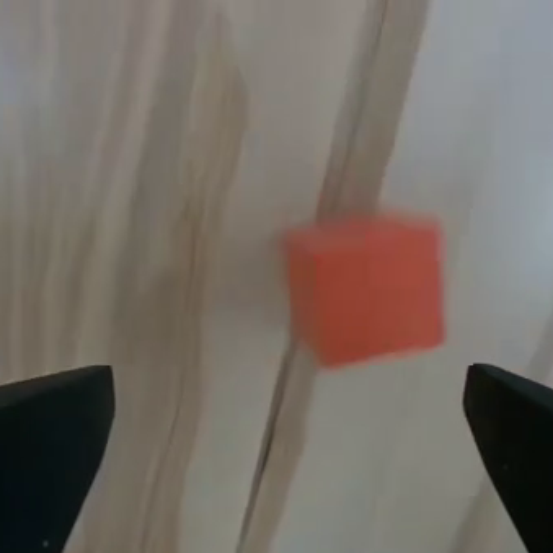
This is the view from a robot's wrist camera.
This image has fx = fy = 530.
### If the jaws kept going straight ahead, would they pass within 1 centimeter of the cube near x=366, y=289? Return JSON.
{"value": false}

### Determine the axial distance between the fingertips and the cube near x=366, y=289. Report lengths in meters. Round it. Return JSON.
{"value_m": 0.04}

